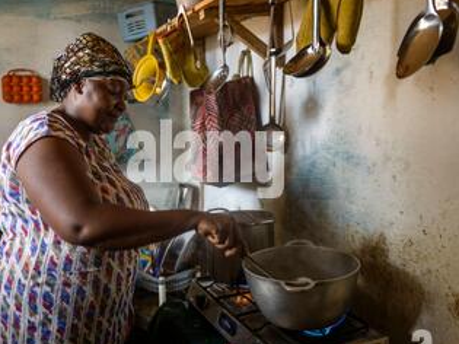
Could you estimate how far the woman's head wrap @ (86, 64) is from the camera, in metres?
1.298 metres
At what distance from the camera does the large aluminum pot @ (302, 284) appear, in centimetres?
124.9 centimetres
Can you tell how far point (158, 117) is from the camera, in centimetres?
273.6 centimetres
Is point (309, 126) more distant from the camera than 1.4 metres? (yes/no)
yes
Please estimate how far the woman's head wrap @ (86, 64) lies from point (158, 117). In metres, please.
1.439 metres
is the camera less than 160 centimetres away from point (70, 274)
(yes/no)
yes
